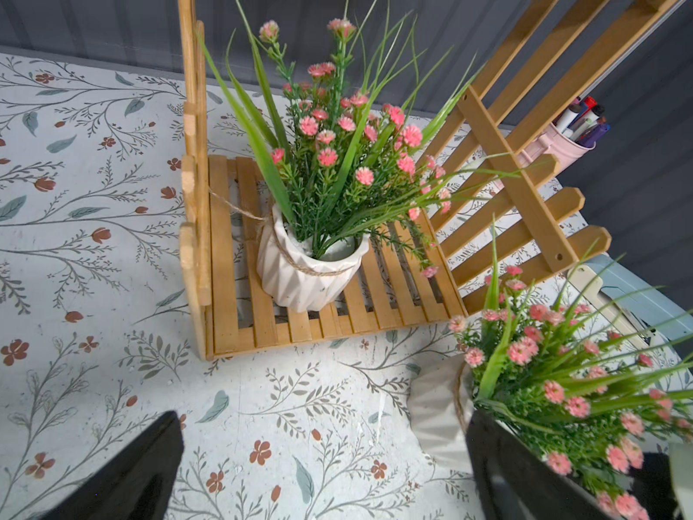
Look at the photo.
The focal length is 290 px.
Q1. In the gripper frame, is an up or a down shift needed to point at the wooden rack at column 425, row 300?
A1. down

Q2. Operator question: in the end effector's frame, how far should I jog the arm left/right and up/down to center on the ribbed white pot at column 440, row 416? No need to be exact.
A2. 10 centimeters right, 13 centimeters down

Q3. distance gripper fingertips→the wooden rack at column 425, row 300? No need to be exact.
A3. 26 centimeters

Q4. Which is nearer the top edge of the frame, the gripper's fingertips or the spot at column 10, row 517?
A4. the gripper's fingertips

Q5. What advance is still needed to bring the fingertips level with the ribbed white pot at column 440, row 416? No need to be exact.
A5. 10 centimeters

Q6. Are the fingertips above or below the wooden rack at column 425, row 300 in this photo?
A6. below

